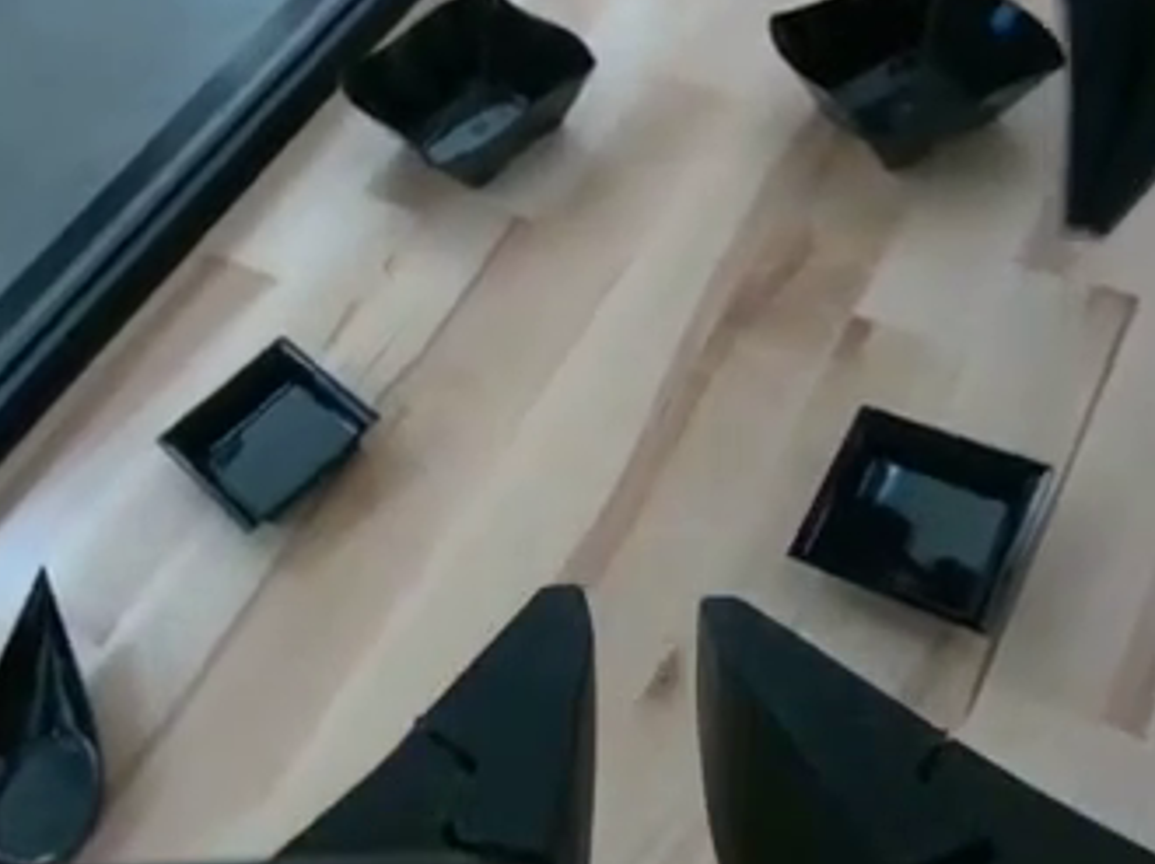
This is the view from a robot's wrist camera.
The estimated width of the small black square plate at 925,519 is 0.06 m.
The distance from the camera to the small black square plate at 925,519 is 0.35 m.
